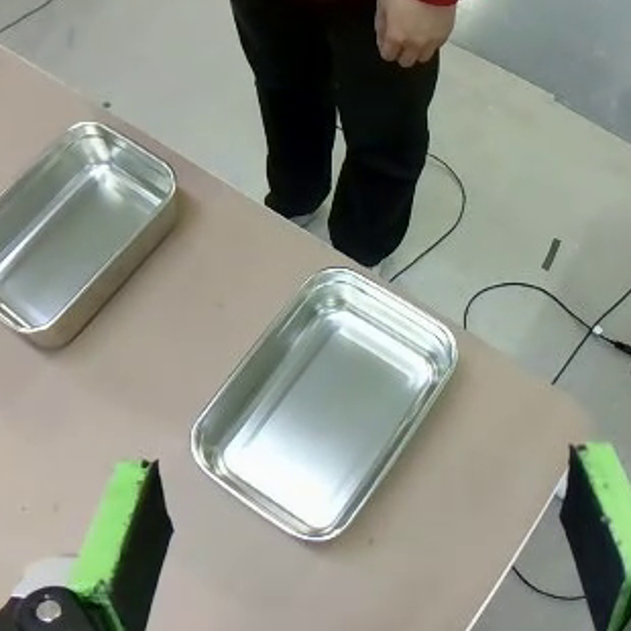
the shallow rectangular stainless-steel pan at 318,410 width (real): 13.3 centimetres
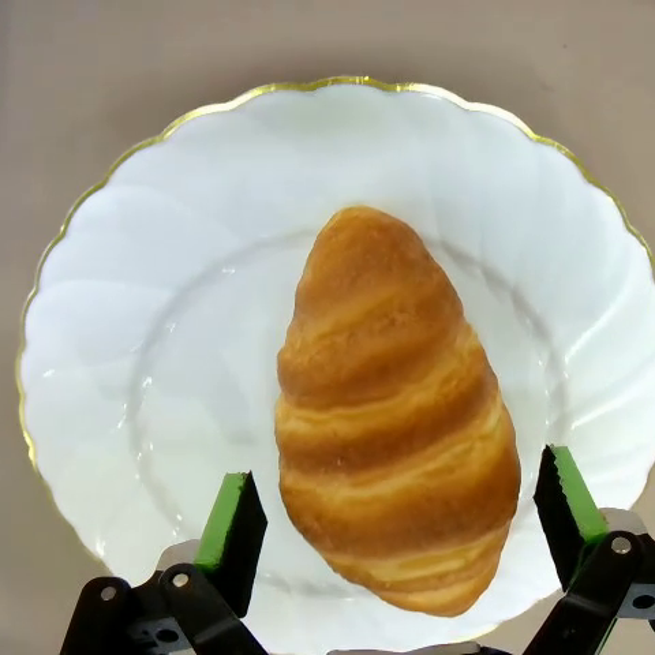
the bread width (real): 6.2 centimetres
